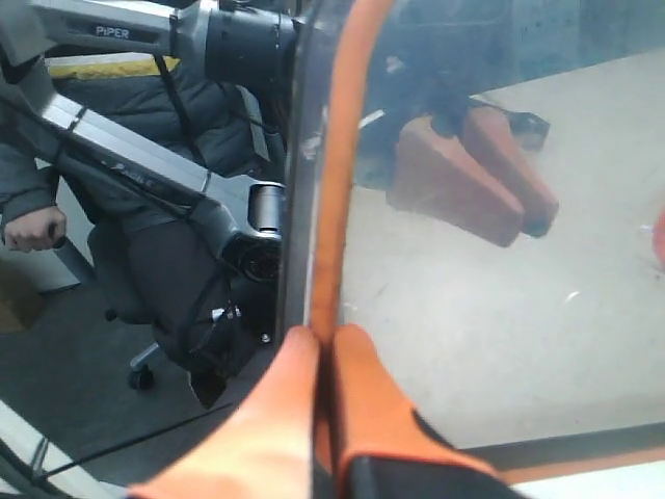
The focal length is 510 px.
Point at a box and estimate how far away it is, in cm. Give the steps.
Position in the image: (22, 304)
Opposite edges: (21, 273), (21, 331)
Apparent span = 331 − 273 = 58 px
Real span ≈ 20.5 cm
Depth = focal length × real span ÷ apparent span = 510 × 20.5 ÷ 58 = 180.3 cm
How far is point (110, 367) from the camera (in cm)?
165.1
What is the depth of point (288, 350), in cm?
10.1
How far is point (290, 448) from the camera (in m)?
0.070
